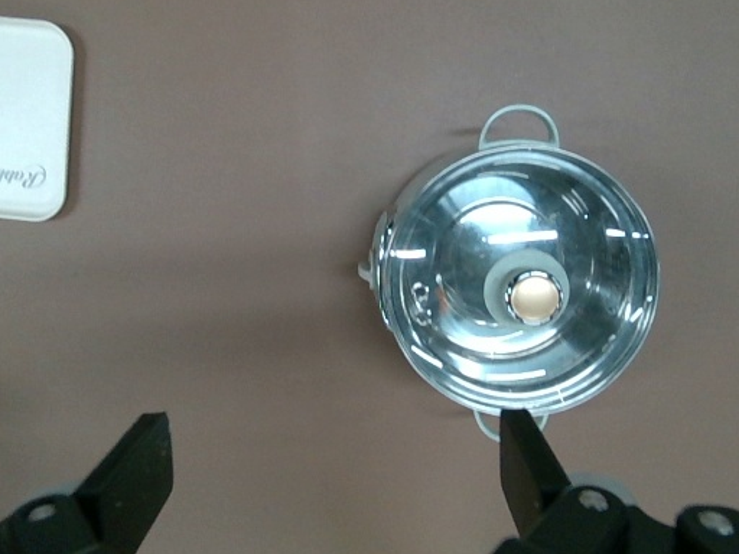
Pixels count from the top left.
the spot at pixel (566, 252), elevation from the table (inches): 1.6
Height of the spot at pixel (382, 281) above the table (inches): 4.3
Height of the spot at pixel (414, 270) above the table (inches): 3.6
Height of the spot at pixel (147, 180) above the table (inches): 0.0
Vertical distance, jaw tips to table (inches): 18.1
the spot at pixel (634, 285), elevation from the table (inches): 3.8
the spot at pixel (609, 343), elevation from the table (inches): 3.8
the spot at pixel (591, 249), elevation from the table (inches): 2.4
